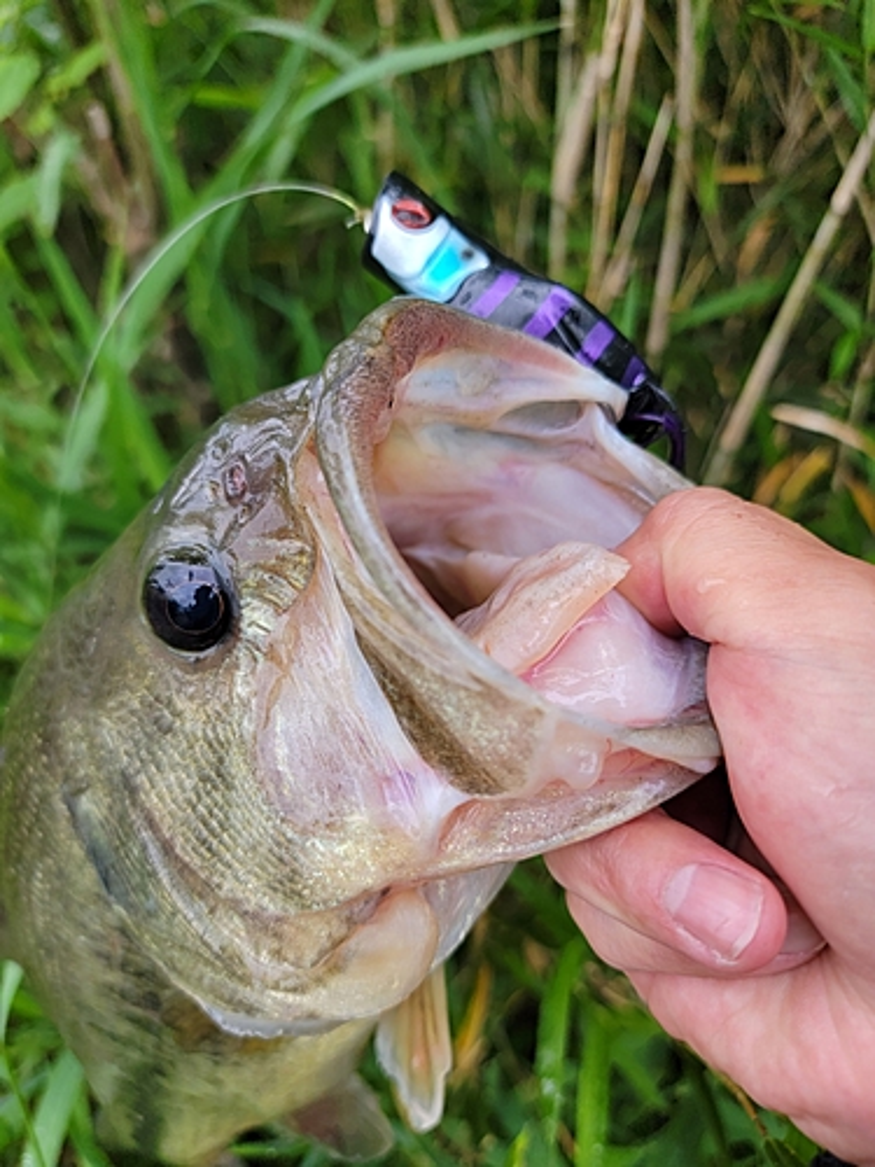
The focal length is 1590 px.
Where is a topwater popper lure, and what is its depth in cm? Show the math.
Position in the image: (509, 299)
Edges: (374, 206), (682, 423)
Size in pixels = √((682 − 374)² + (423 − 206)²) = 377 px
Actual size ≈ 5.5 cm
Distance from the camera = focal length × actual size / size in pixels = 1590 × 5.5 / 377 = 23.2 cm
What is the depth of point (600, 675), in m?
0.207
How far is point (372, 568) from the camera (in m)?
0.187
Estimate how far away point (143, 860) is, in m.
0.230
